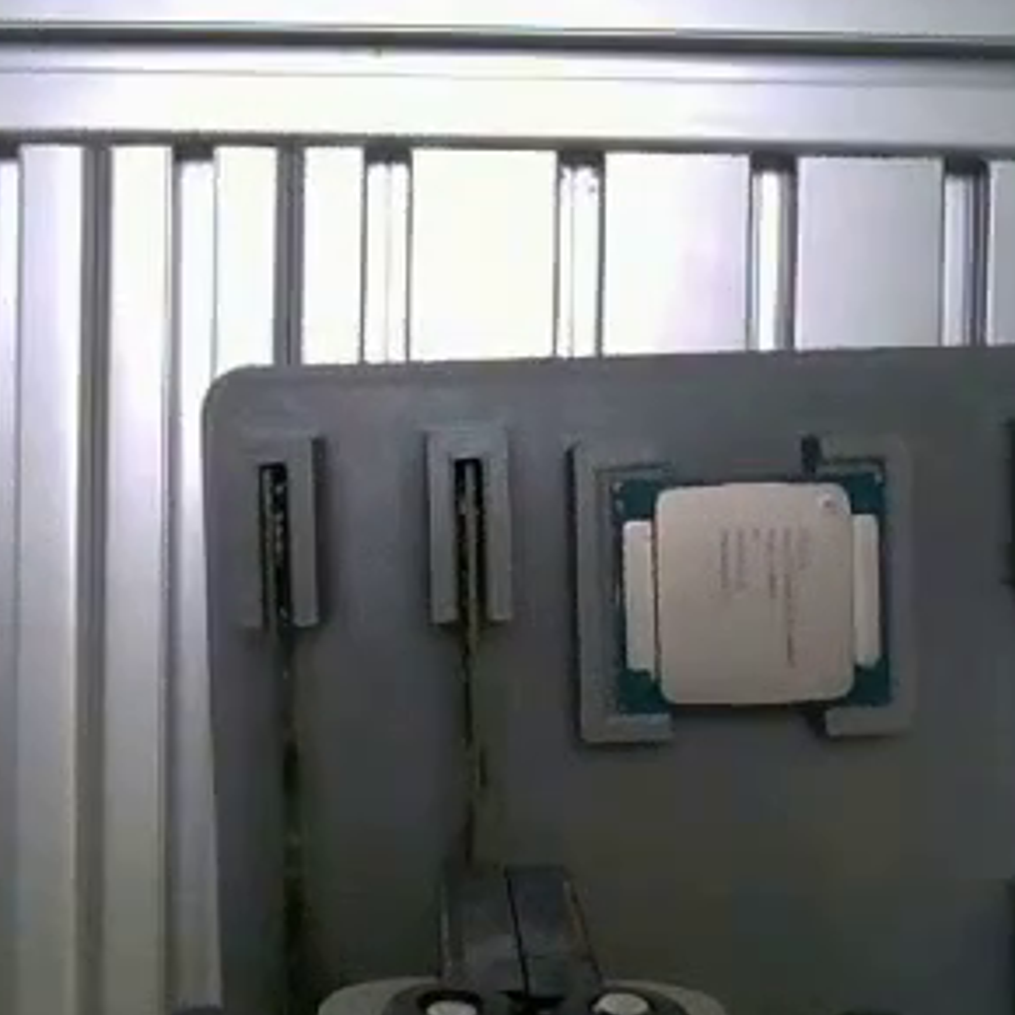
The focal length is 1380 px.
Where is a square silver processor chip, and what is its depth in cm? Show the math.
Position in the image: (750, 554)
Edge pixels: (750, 483), (757, 704)
Size in the image = √((757 − 750)² + (704 − 483)²) = 221 px
Physical size ≈ 4.2 cm
Distance = focal length × physical size ÷ size in the image = 1380 × 4.2 ÷ 221 = 26.2 cm
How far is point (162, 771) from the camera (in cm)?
28.6
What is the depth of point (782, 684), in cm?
26.2
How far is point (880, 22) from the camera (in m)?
0.281
